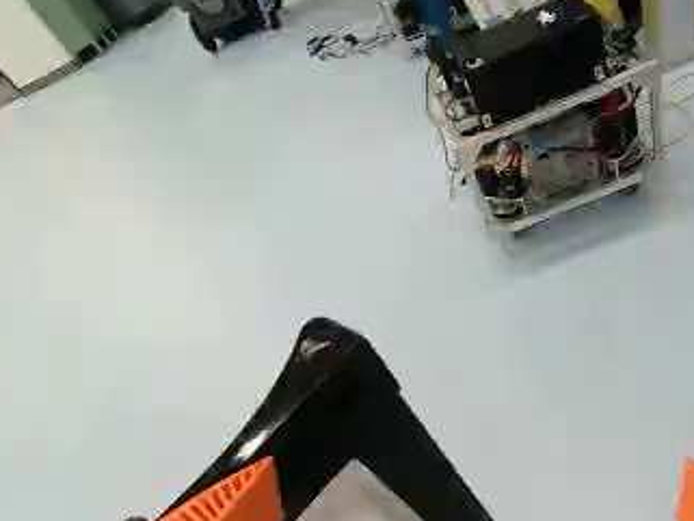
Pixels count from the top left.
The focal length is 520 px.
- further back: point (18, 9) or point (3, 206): point (18, 9)
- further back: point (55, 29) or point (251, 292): point (55, 29)
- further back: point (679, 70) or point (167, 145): point (167, 145)
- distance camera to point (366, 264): 1.72 m
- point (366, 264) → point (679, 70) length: 1.31 m
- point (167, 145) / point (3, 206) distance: 1.30 m
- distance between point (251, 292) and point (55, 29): 5.41 m
